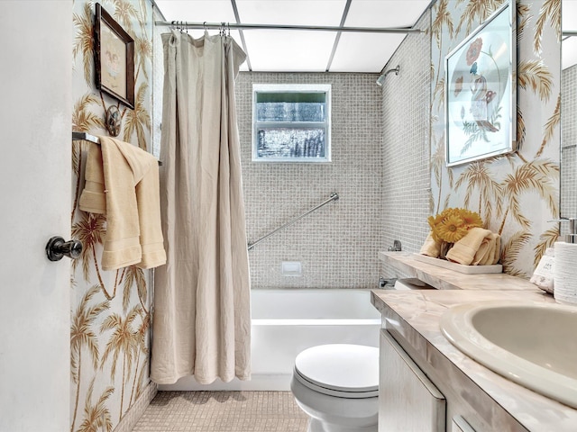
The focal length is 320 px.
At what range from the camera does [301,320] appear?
1.86 m

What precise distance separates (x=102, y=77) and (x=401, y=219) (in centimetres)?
191

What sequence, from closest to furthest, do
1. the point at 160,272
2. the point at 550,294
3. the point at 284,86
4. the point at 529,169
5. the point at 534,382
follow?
the point at 534,382 → the point at 550,294 → the point at 529,169 → the point at 160,272 → the point at 284,86

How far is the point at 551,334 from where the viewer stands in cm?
63

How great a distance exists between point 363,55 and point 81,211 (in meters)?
2.11

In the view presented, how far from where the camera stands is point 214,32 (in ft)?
6.73

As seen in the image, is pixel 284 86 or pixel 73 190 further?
pixel 284 86

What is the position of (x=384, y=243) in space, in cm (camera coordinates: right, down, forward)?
(78, 22, 260)

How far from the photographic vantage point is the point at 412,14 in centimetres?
188

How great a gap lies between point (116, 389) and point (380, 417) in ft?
3.99

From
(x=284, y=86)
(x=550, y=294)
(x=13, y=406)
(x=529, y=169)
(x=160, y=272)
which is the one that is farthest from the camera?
(x=284, y=86)

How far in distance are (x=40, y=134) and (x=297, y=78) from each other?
2.26 m

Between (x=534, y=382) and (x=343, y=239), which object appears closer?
(x=534, y=382)

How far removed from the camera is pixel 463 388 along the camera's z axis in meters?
0.41

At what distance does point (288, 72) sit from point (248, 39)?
55 cm

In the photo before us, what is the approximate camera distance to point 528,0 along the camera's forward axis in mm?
1059

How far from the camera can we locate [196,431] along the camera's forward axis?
5.05ft

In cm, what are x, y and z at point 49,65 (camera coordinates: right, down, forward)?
(-52, -33, 69)

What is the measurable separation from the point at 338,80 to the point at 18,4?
2.35 metres

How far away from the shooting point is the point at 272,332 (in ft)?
6.04

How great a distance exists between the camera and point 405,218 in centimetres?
219

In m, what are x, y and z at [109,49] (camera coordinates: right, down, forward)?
(-0.75, -0.70, 1.34)

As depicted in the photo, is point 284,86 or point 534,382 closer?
point 534,382
